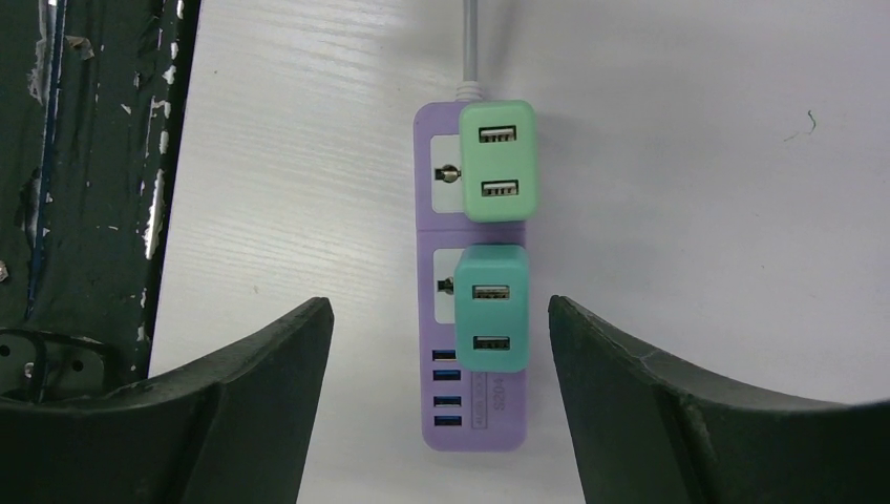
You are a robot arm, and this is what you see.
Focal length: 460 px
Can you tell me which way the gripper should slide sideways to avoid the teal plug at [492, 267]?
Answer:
Left
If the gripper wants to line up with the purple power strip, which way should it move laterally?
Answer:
Right
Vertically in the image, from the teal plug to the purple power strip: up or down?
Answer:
Down
